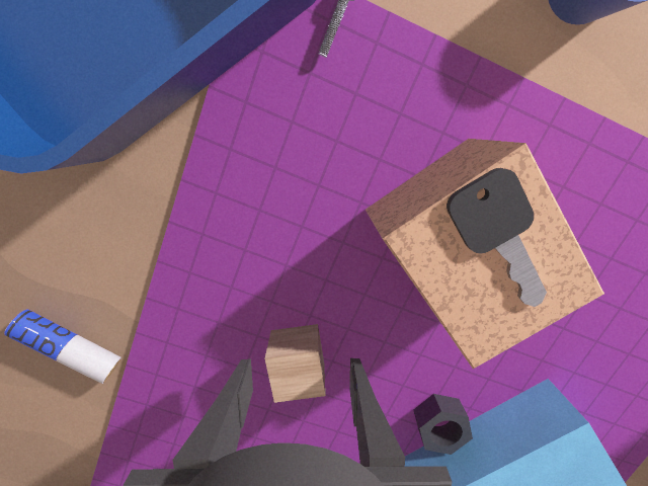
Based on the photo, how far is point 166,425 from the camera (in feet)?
0.671

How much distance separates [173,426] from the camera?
205 millimetres

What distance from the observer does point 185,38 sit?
14.5cm

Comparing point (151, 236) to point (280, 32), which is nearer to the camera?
point (280, 32)

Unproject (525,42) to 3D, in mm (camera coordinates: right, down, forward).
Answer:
(84, -83, 153)

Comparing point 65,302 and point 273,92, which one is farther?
point 65,302

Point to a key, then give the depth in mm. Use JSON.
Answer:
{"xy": [498, 226], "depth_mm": 121}

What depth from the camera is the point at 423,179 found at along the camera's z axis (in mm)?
151

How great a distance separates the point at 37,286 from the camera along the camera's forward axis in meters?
0.181

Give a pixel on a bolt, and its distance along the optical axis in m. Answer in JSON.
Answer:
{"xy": [333, 27], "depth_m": 0.143}

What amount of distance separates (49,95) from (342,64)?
12.0 cm

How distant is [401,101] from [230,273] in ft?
0.361

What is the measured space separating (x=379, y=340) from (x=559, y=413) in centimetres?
9.4

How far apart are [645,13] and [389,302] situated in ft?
0.530

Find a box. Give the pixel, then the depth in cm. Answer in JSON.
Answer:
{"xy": [483, 278], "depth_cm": 13.0}

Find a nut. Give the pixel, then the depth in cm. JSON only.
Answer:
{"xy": [447, 432], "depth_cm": 20.3}

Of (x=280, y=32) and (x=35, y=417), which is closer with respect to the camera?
(x=280, y=32)

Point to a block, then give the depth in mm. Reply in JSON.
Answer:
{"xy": [296, 363], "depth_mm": 166}

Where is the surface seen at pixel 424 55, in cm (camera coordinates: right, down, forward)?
(4.1, -7.7, 15.1)

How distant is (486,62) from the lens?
153 millimetres

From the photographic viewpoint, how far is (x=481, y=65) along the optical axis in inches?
6.02

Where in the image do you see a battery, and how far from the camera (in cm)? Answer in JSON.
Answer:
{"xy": [62, 345], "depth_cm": 17.7}

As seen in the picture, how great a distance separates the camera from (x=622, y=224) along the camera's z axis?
6.89 inches
